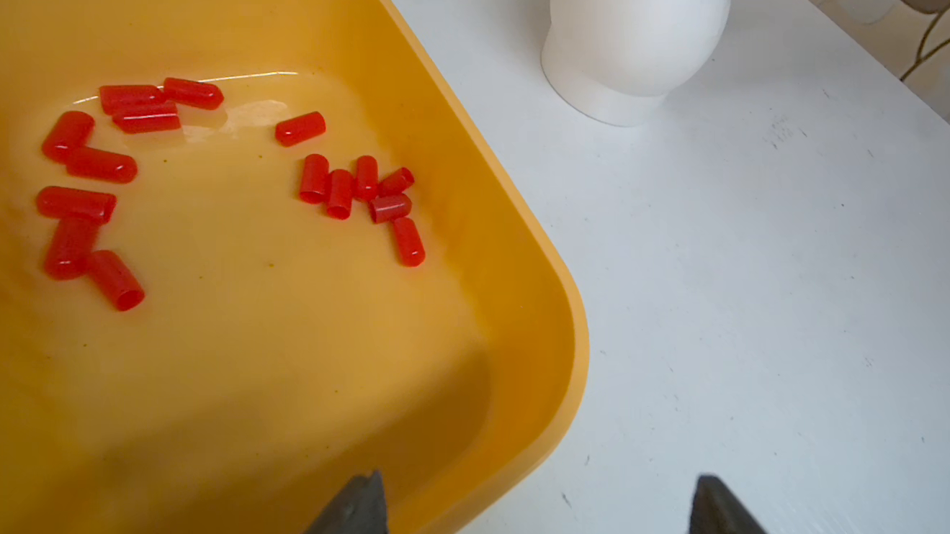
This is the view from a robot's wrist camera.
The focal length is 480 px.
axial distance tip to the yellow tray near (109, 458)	4.5 cm.
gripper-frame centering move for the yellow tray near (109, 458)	Left: 13.8 cm, then down: 4.5 cm.
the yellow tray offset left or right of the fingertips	Left: 13.8 cm.
